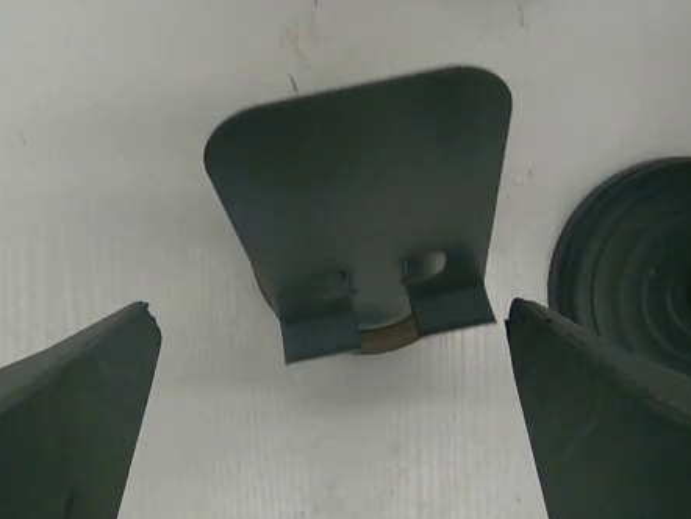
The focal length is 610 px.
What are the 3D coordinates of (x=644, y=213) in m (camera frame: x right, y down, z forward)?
(0.120, -0.019, 0.245)

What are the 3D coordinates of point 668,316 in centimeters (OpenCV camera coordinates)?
(12.8, 2.3, 24.4)

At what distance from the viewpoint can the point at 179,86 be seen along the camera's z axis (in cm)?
25.3

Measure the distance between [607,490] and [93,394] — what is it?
89 mm

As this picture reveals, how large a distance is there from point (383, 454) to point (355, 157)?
0.545 ft

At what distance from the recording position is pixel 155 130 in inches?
9.96

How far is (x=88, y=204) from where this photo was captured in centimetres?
25.3

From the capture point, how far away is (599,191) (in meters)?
0.253

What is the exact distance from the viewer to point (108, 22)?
251 millimetres

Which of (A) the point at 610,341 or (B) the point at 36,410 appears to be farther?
(A) the point at 610,341

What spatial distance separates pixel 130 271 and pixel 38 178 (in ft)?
0.180

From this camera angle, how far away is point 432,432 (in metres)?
0.261

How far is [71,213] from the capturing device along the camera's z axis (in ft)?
0.831

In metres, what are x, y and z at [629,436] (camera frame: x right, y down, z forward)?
(0.041, 0.026, 0.090)

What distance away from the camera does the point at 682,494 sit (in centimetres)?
7.6

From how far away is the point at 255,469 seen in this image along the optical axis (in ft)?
0.850

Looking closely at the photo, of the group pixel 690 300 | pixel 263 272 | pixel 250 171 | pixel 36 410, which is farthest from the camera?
pixel 690 300

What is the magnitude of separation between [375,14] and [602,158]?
0.114 meters

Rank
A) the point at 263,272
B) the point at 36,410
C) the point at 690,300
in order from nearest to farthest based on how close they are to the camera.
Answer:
the point at 36,410
the point at 263,272
the point at 690,300

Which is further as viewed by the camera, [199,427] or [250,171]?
[199,427]

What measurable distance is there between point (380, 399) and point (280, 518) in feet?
0.217

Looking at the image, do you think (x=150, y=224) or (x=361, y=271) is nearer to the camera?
(x=361, y=271)

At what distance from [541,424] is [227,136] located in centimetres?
8.7
